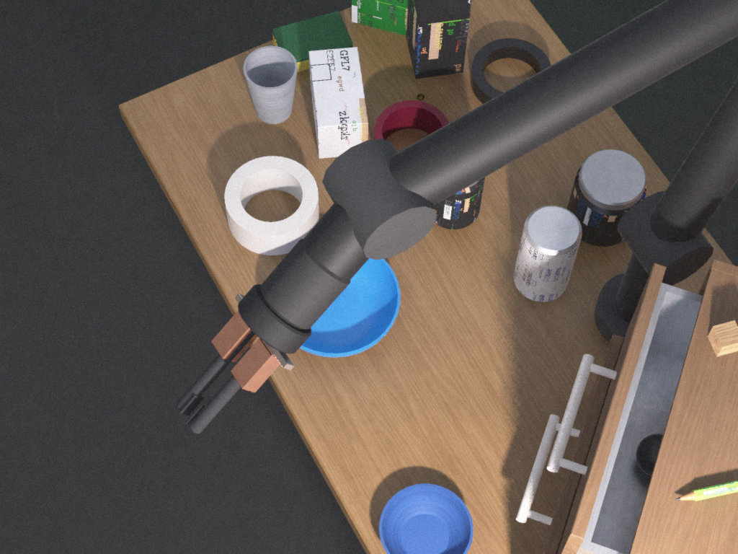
Point 558,511 is how far from the cup at pixel 271,75?
A) 2.3 feet
B) 1.3 feet
A
Is the cup at pixel 271,75 farther from the camera than the cube at pixel 724,338?
A) No
B) Yes
B
Is the separation between point 517,226 and the camera under 3.8 feet?
A) Yes
B) No
B
